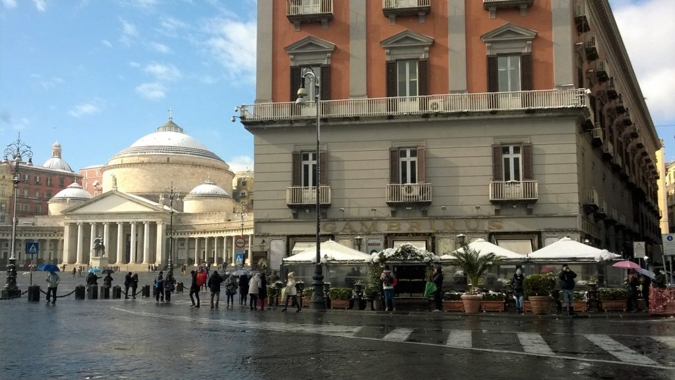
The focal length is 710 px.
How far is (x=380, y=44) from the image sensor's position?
32.2m

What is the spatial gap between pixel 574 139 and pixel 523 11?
19.7 feet

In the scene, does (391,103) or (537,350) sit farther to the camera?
(391,103)

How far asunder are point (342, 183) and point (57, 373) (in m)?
20.9

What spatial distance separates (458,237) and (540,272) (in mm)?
4091

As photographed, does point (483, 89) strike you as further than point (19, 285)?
No

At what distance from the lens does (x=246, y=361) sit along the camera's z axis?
498 inches

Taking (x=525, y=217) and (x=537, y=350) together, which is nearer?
(x=537, y=350)

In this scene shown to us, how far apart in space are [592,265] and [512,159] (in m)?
6.30

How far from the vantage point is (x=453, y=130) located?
1222 inches

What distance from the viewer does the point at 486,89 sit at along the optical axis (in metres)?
31.0

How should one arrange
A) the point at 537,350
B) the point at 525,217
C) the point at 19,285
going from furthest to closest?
the point at 19,285 > the point at 525,217 > the point at 537,350

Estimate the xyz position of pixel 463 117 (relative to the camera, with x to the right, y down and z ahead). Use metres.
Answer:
(5.41, -3.12, 30.78)

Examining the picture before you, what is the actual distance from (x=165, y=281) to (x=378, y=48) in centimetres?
1553

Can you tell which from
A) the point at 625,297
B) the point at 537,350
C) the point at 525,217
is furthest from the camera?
the point at 525,217

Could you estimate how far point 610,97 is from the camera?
132 ft

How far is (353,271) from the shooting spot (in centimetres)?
2839

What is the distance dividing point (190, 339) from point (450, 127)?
59.1ft

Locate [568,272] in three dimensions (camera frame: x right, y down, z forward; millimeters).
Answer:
(7544, 2690, 23344)

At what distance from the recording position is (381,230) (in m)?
31.2

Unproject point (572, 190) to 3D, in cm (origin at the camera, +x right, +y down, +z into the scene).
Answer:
(977, 0, 2973)

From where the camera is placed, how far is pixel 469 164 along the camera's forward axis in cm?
3081

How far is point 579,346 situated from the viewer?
48.2 feet
